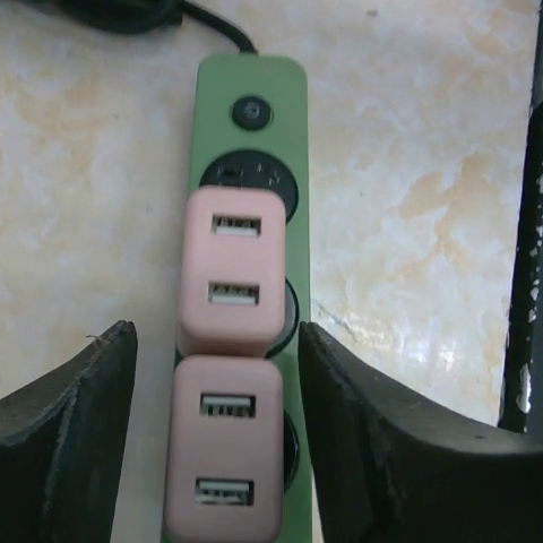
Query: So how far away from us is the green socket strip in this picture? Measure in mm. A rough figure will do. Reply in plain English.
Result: 197 mm, roughly.
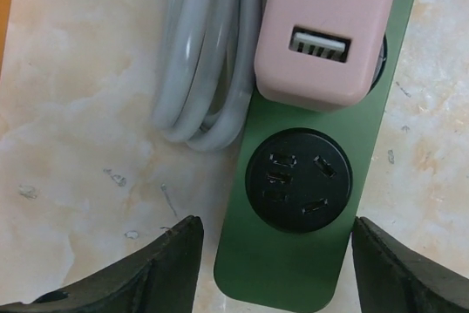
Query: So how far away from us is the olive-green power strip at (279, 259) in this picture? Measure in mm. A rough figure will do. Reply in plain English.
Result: 134 mm, roughly.
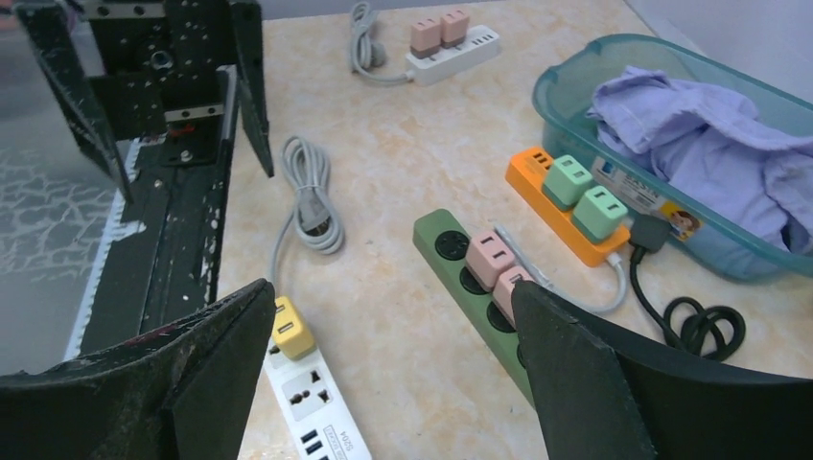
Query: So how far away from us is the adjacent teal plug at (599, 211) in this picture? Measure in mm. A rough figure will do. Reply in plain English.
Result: 402 mm, roughly.
